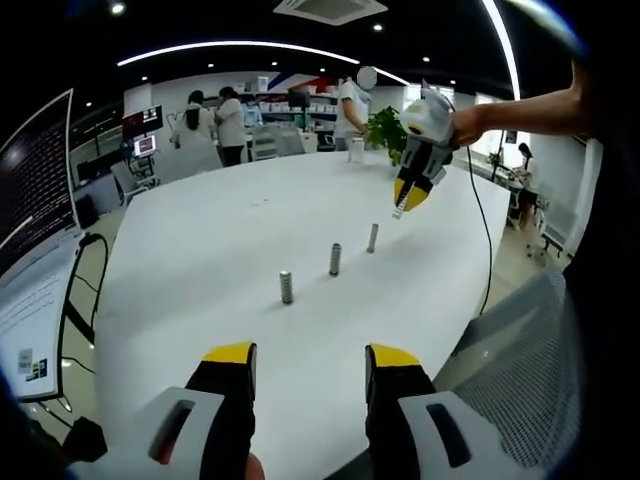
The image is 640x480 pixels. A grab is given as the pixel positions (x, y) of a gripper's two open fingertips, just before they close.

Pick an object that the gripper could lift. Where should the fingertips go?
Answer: [[316, 260], [354, 262]]

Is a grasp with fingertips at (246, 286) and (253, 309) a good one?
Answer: No

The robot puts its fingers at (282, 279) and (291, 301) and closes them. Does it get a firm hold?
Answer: Yes

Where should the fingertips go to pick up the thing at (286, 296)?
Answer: [[270, 292], [303, 287]]

